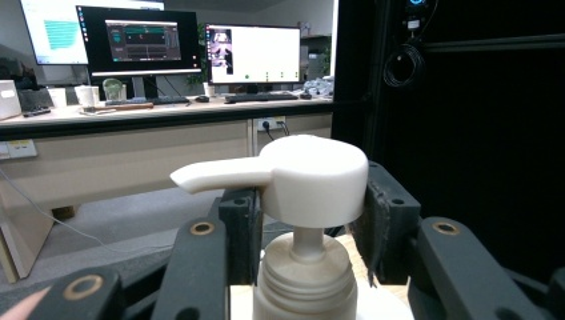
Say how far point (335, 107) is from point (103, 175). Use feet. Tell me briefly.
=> Roughly 3.7 ft in a straight line.
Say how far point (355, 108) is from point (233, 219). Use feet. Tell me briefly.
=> Roughly 4.4 ft in a straight line.
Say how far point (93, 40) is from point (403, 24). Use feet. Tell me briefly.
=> Roughly 5.0 ft in a straight line.
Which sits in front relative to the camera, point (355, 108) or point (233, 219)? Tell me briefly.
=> That's point (233, 219).
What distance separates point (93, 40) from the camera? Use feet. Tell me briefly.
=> 5.0 ft or so.
